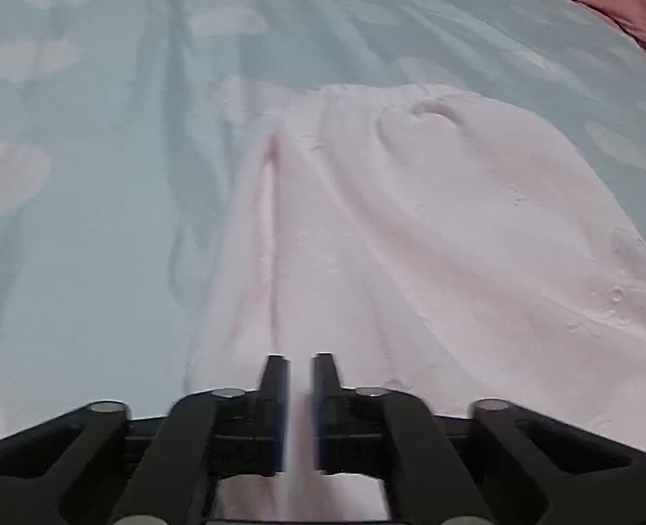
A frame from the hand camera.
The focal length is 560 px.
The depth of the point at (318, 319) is 18.8 cm.
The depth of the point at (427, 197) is 23.5 cm.
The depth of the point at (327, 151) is 25.7 cm.
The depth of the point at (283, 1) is 52.1 cm.
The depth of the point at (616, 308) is 22.0 cm.
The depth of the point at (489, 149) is 25.5 cm.
